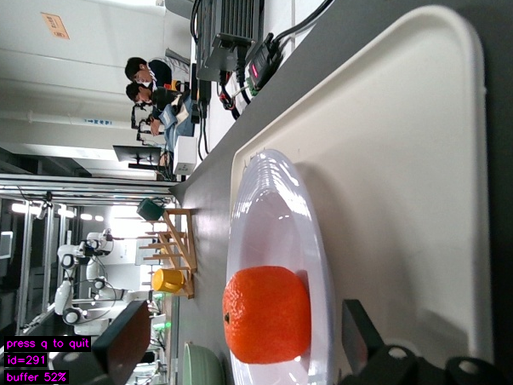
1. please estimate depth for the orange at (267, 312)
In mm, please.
216 mm
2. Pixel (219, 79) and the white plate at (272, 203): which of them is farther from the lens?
pixel (219, 79)
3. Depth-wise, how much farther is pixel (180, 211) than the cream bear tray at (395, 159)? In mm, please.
963 mm
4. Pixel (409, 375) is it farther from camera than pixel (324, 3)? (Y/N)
N
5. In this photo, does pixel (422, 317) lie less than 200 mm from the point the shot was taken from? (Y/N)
Y
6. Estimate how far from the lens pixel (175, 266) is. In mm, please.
1021 mm
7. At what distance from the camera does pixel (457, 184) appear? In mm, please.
126 mm
